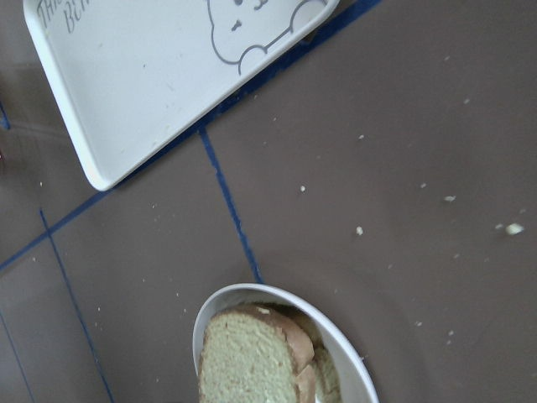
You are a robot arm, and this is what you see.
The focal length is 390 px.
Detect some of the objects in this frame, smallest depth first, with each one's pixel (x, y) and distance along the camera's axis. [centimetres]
1. bread crumb: [514, 228], 22.4 cm
2. bread slice: [251, 353], 30.0 cm
3. white bowl: [356, 384], 30.5 cm
4. bread slice: [327, 387], 30.6 cm
5. white tray: [125, 78], 41.0 cm

